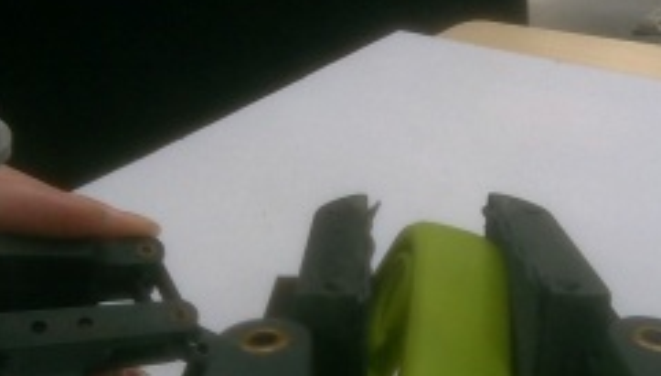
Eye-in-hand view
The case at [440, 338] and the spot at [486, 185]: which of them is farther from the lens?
I'd go with the spot at [486, 185].
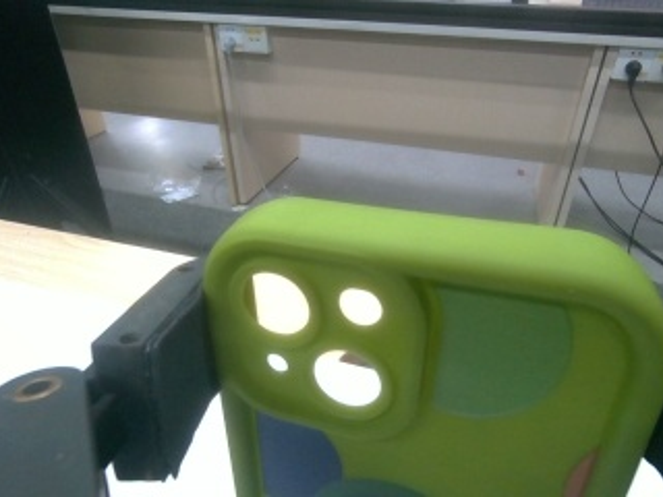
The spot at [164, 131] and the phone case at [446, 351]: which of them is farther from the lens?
I'd go with the spot at [164, 131].
